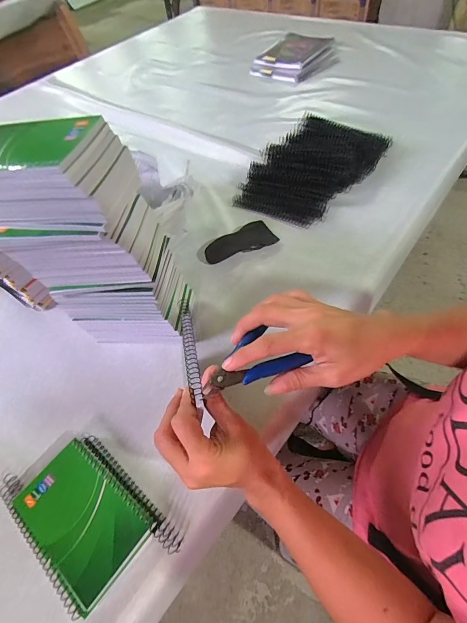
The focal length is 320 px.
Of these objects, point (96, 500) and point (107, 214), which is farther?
point (96, 500)

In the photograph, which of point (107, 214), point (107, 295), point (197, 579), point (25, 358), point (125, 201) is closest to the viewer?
point (107, 214)

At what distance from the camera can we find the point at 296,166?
0.56 meters

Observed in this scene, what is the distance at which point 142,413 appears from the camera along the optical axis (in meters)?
0.39

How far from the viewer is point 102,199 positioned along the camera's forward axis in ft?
0.89

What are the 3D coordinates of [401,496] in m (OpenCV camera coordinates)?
(0.200, 0.221, 0.379)

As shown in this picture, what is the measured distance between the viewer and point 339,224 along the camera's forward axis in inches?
20.86

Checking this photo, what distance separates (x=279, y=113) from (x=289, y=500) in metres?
0.79

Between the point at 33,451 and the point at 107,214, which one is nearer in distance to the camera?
the point at 107,214

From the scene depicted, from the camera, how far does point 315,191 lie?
21.40 inches

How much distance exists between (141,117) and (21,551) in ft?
2.79

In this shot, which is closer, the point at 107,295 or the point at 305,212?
the point at 107,295

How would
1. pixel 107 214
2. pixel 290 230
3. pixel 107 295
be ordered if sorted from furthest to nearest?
1. pixel 290 230
2. pixel 107 295
3. pixel 107 214

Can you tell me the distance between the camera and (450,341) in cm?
29.8

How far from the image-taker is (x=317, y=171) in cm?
54.2

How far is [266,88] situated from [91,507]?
95.7cm

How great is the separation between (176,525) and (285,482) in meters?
0.12

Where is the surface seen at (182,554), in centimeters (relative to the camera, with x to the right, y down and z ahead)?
(-5.0, 23.5, 30.8)

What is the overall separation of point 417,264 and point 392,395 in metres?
1.14

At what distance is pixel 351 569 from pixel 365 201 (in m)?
0.51

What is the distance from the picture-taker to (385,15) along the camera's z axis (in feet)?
5.35

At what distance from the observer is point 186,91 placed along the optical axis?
86.5 cm

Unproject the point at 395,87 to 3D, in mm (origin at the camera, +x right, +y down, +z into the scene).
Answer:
(383, -530, 752)
